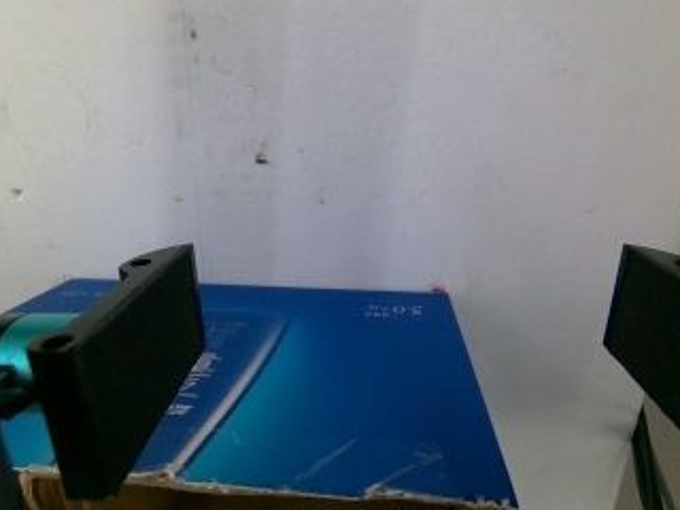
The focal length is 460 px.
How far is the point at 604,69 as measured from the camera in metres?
0.245

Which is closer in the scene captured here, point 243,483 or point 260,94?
point 243,483

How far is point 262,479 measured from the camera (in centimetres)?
14.4

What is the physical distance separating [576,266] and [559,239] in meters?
0.022

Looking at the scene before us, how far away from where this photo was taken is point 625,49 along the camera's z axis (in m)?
0.242

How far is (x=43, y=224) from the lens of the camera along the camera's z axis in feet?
0.987

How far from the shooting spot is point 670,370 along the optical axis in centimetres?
8.1

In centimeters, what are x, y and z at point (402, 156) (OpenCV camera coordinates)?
(3.7, -5.8, 26.9)

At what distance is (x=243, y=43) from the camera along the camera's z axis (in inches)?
10.12

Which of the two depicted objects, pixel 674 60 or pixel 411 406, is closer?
pixel 411 406

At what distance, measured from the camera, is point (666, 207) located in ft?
0.873

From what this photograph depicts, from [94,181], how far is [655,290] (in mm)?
298

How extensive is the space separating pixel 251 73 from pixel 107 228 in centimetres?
13.4

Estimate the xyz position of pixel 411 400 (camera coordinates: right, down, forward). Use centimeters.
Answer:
(2.9, 5.9, 18.5)

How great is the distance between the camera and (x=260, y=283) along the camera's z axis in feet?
0.990

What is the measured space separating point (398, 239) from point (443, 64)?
0.338ft

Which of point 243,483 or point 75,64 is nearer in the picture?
point 243,483
